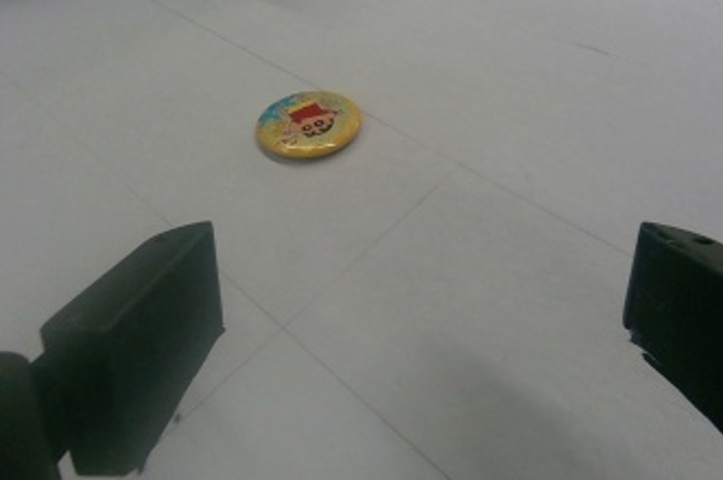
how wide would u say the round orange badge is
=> I'd say 4.2 cm.
